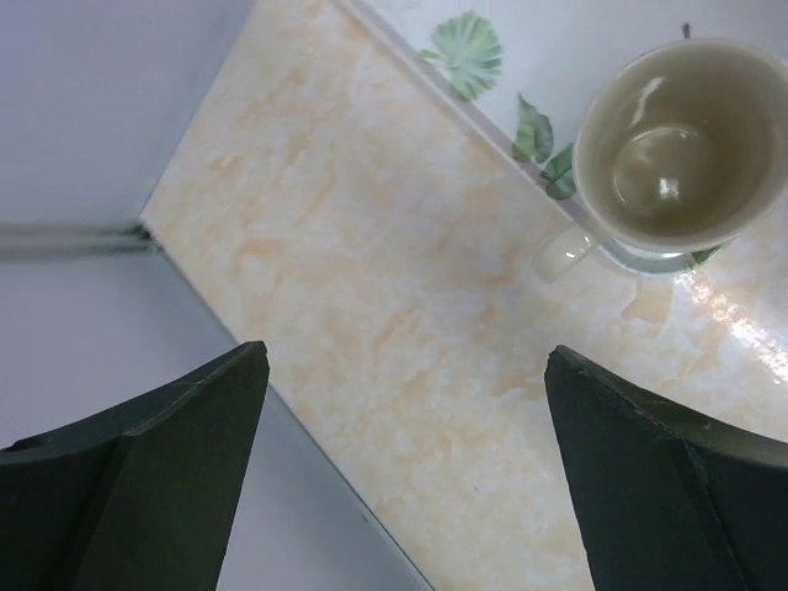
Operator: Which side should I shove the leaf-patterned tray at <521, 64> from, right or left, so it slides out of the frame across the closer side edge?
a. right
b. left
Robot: b
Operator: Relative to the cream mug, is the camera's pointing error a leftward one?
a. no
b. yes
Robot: b
